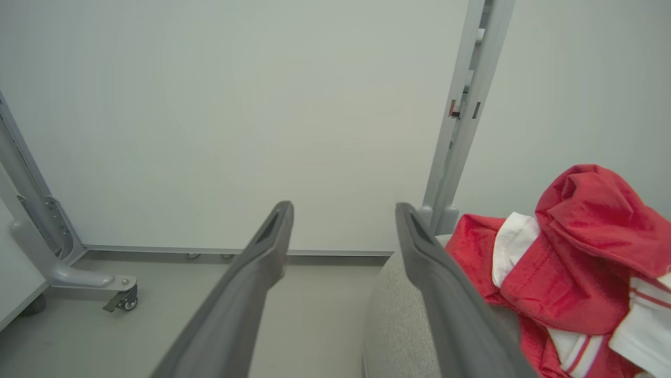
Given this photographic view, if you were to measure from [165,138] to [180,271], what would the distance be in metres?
0.409

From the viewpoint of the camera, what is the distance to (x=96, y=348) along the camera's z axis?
54.1cm

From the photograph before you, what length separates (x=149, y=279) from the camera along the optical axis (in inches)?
28.31

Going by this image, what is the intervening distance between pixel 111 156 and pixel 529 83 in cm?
95.1

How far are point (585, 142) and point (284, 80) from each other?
2.341 ft

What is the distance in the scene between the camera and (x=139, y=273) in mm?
734

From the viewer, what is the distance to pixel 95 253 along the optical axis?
2.579ft

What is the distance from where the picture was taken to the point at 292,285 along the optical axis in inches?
28.35

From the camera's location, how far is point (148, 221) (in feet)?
2.216

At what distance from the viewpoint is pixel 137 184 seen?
621 millimetres

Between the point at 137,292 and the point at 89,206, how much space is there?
0.848ft

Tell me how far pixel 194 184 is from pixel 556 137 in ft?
2.871

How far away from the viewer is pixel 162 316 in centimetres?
61.9

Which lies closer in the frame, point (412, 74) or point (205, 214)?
point (412, 74)

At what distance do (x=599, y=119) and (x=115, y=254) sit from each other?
1379 mm

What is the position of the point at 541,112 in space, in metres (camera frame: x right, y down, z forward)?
(0.462, -0.169, 0.557)

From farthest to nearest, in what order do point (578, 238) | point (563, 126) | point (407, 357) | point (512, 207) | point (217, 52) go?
point (512, 207)
point (563, 126)
point (217, 52)
point (407, 357)
point (578, 238)

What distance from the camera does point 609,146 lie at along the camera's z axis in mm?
593

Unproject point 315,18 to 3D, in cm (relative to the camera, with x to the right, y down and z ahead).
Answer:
(-3.5, -31.4, 47.1)

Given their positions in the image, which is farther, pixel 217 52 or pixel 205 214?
pixel 205 214

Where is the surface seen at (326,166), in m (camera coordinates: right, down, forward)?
(-0.019, -0.051, 0.613)

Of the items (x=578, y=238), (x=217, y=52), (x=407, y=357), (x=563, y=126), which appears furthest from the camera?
(x=563, y=126)

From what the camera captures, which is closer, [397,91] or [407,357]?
[407,357]
